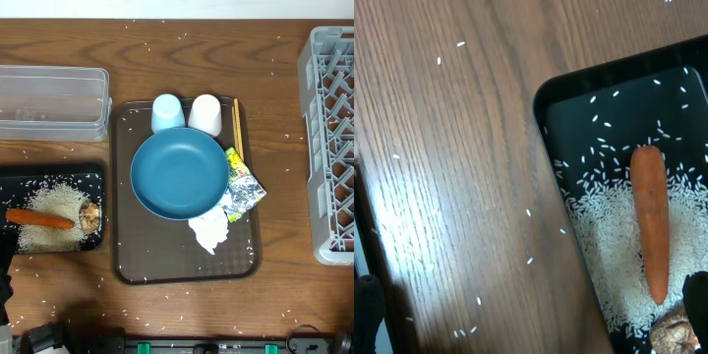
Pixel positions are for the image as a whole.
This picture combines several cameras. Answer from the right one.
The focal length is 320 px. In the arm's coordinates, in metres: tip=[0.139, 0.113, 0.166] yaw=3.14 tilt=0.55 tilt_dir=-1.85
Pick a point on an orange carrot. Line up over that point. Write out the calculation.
Orange carrot: pixel (650, 221)
Spot straight below the gripper: (499, 231)
Offset right in the image ≈ 0.121 m
Offset up in the image ≈ 0.010 m
Image right, in the arm's axes = (cos(yaw), sin(yaw)) = (cos(3.14), sin(3.14)) = (-1.000, 0.002)
Image up, in the arm's axes = (-sin(yaw), cos(yaw)) = (-0.002, -1.000)
Move = offset right × image right + offset up × image up = 0.121 × (-1.000, 0.002) + 0.010 × (-0.002, -1.000) = (-0.121, -0.010) m
Target = tip + move = (0.139, 0.113) + (-0.121, -0.010) = (0.018, 0.103) m
Length of the move = √((-0.121)² + (-0.010)²) = 0.121 m
Lined up before moving (within 0.02 m)? 0.121 ≥ 0.02, so no
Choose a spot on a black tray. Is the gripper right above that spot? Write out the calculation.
Black tray: pixel (553, 108)
Spot straight below the gripper: (499, 231)
Offset right in the image ≈ 0.045 m
Offset up in the image ≈ 0.107 m
Image right, in the arm's axes = (cos(yaw), sin(yaw)) = (cos(3.14), sin(3.14)) = (-1.000, 0.002)
Image up, in the arm's axes = (-sin(yaw), cos(yaw)) = (-0.002, -1.000)
Move = offset right × image right + offset up × image up = 0.045 × (-1.000, 0.002) + 0.107 × (-0.002, -1.000) = (-0.045, -0.107) m
Target = tip + move = (0.139, 0.113) + (-0.045, -0.107) = (0.094, 0.006) m
Length of the move = √((-0.045)² + (-0.107)²) = 0.116 m
Lined up (within 0.02 m)? 0.116 ≥ 0.02, so no
